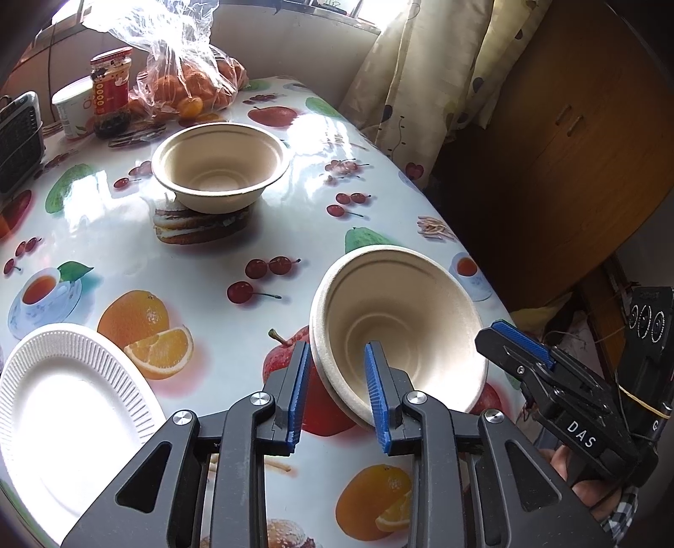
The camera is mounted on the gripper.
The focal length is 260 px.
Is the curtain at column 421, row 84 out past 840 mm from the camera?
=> No.
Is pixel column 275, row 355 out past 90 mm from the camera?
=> Yes.
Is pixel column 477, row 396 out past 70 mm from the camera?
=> Yes.
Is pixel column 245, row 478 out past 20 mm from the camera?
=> Yes.
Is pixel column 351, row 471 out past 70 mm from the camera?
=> Yes.
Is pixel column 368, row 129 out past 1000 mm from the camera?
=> No.
